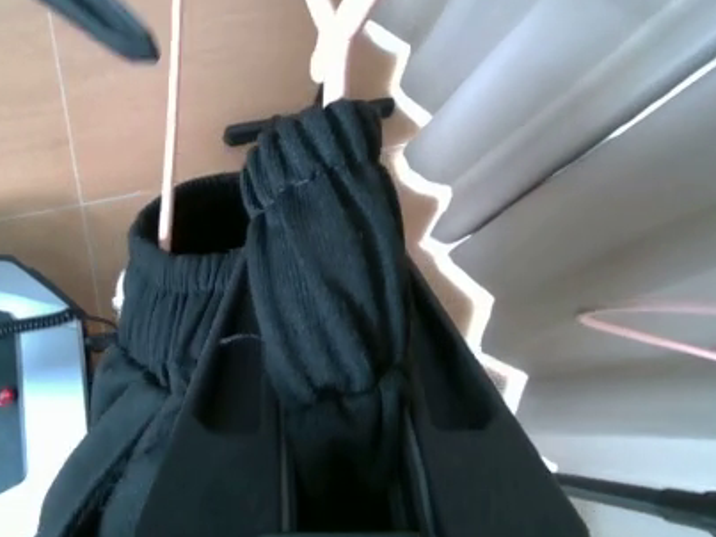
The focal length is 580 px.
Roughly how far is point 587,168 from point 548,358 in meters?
0.425

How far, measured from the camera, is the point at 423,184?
50.83 inches

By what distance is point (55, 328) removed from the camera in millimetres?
871

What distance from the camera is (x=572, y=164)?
94.3 cm

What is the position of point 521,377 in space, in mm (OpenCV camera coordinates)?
(346, 236, 1283)

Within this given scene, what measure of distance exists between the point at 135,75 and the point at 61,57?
169 mm

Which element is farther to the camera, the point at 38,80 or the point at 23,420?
the point at 38,80

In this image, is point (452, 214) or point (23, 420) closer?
point (23, 420)

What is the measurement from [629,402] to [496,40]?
0.639 metres

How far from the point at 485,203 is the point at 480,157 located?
103 mm

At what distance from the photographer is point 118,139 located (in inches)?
46.48

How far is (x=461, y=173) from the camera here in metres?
1.217

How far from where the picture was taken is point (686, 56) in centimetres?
69.1

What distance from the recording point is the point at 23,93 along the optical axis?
3.789 feet

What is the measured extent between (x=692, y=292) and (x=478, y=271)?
0.522 metres

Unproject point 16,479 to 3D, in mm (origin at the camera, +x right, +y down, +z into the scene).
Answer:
(-523, 325, 808)

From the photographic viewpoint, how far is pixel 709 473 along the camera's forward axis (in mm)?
876

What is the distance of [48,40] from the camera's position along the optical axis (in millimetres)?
1192

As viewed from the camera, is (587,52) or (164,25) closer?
(587,52)

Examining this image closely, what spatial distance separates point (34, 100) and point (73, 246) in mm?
341

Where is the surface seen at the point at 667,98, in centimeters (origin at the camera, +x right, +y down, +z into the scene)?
(36.6, -20.3, 73.8)
